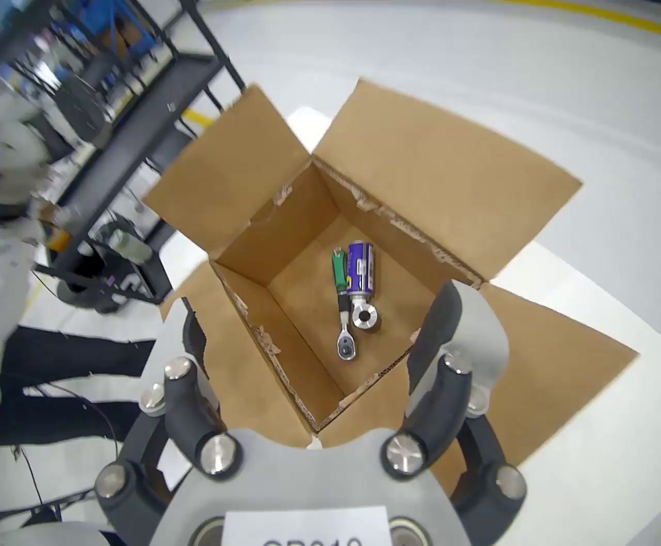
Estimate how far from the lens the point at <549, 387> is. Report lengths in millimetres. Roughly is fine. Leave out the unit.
159

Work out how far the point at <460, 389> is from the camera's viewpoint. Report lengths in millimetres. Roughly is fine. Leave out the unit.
69

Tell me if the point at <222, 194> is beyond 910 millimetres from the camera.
No

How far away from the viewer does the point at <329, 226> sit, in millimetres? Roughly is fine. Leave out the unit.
511

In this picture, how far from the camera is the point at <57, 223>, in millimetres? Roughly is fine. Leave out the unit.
651

